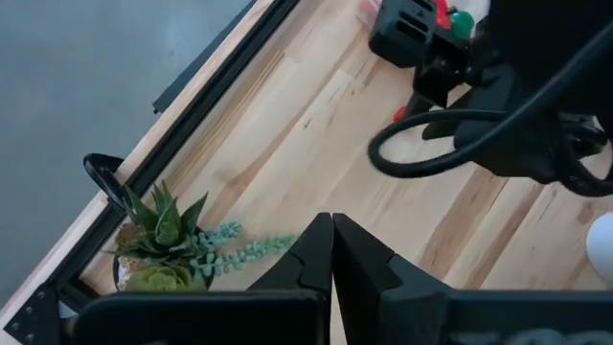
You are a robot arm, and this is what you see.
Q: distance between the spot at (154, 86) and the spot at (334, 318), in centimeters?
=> It's about 127.1 cm.
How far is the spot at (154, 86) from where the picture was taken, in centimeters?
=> Around 129.9 cm.
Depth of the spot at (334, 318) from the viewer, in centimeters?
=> That's 37.2 cm.
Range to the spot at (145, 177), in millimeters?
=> It's roughly 371 mm from the lens.
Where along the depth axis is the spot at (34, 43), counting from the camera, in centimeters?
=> Depth: 128.5 cm.
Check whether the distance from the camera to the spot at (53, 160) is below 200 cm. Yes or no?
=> Yes
